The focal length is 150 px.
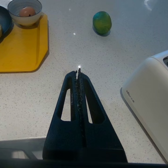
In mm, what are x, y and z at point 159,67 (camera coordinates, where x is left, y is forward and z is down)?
(-140, 305, -30)

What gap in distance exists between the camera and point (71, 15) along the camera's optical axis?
597mm

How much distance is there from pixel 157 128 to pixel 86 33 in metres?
0.382

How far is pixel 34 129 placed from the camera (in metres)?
0.357

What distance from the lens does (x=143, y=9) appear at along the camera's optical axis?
2.294ft

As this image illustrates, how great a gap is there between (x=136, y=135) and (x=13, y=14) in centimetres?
51.6

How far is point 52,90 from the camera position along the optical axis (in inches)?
16.48

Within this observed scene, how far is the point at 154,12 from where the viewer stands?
0.702m

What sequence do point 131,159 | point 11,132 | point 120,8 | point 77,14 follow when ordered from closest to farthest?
point 11,132 → point 131,159 → point 77,14 → point 120,8

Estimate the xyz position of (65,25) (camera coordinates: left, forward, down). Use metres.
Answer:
(0.072, 0.564, -0.221)

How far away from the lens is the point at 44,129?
0.362m

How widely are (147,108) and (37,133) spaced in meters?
0.261

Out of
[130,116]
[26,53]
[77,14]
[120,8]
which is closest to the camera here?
[130,116]

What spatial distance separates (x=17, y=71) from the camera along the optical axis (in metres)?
0.417

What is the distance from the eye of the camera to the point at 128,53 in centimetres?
54.6

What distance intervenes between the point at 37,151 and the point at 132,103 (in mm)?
259

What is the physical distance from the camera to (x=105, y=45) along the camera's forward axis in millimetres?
547

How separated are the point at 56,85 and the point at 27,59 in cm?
12.8

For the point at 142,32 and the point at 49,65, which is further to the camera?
the point at 142,32

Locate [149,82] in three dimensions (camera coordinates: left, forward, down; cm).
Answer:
(-13.2, 32.9, -0.3)

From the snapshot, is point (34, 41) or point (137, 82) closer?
point (137, 82)

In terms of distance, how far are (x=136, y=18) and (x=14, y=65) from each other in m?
0.529

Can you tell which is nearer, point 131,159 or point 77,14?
point 131,159
